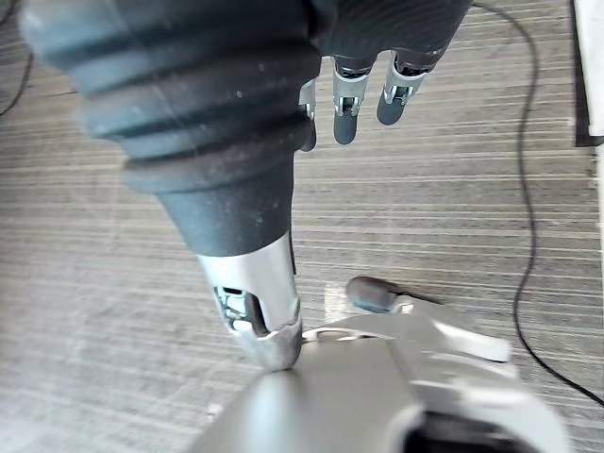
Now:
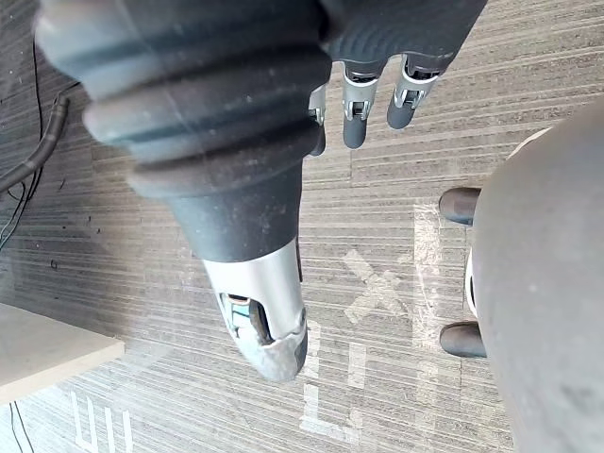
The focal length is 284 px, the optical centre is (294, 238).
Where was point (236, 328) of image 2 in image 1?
on the gripper
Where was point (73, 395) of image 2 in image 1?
out of view
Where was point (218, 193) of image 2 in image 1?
moved
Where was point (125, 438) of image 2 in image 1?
out of view
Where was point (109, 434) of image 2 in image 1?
out of view
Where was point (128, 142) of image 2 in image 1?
on the gripper
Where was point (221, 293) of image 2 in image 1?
on the gripper
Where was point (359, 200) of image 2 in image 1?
hidden
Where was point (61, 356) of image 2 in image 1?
out of view
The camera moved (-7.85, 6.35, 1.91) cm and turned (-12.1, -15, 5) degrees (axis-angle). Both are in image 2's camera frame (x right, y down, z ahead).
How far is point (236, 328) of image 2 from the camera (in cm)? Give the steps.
Match in image 1: it moves with the camera, so can't triangulate
Depth ≈ 5.8 cm
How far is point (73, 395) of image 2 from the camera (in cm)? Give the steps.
Match in image 1: out of view, so can't triangulate
Depth ≈ 103.4 cm
